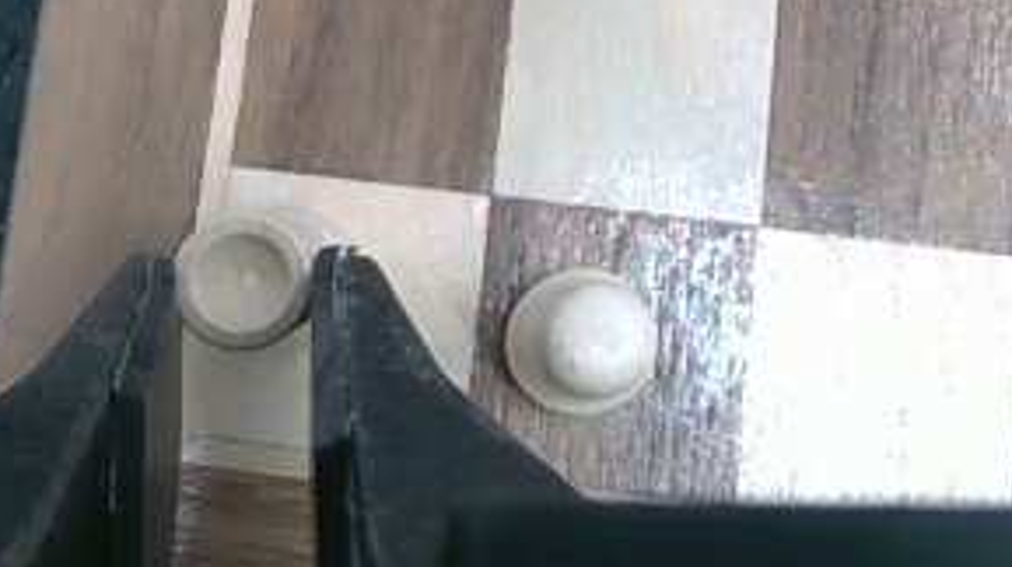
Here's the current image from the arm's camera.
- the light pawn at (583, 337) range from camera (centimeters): 16.1
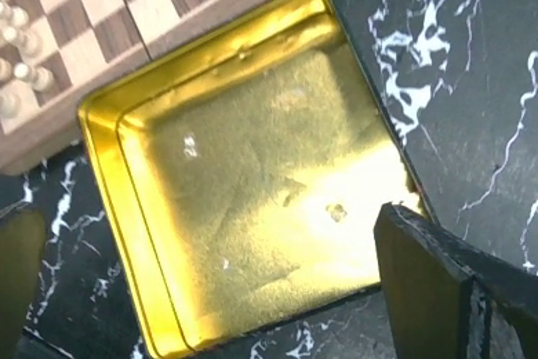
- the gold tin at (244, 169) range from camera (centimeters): 38.1
